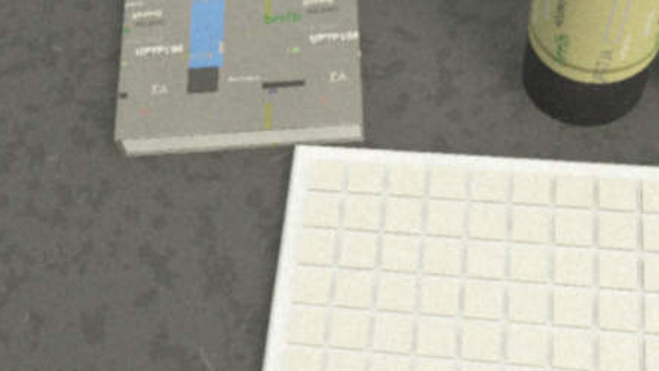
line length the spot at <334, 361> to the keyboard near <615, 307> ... 12.3 cm
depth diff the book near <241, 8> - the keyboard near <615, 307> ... 8.8 cm
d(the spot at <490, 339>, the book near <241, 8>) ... 21.6 cm
